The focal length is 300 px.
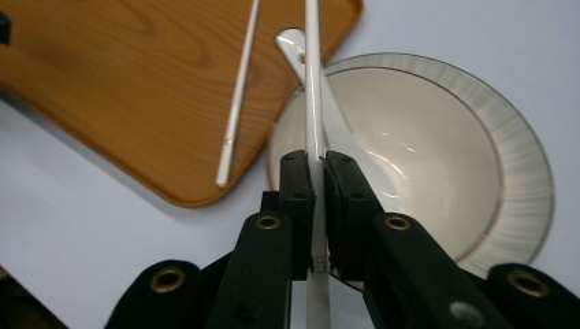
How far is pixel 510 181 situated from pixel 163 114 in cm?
25.9

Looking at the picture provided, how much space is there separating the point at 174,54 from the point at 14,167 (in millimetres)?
159

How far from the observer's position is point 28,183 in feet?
0.75

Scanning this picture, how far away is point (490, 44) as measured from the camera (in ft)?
0.90

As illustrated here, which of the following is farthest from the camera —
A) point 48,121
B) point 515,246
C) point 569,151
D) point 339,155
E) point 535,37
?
point 535,37

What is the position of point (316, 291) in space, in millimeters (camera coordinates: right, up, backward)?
(8, -37, -86)

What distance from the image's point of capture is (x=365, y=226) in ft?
0.25

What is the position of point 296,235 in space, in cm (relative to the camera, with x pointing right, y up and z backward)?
(0.2, -1.8, -7.6)

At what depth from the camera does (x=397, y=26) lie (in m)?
0.29

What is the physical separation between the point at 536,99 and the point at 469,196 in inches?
5.44

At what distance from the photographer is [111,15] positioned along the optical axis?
0.988ft

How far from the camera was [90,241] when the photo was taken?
208mm

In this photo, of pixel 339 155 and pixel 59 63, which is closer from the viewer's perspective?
pixel 339 155

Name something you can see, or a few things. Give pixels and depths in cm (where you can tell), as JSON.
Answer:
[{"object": "white bowl", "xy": [508, 156], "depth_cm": 19.5}, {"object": "white spoon", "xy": [294, 41], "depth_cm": 16.3}, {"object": "chopstick", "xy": [312, 82]}]

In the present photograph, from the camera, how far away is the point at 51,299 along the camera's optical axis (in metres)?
0.19

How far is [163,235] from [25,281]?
0.09 metres

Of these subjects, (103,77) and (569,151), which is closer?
(569,151)

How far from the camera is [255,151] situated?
0.738 ft
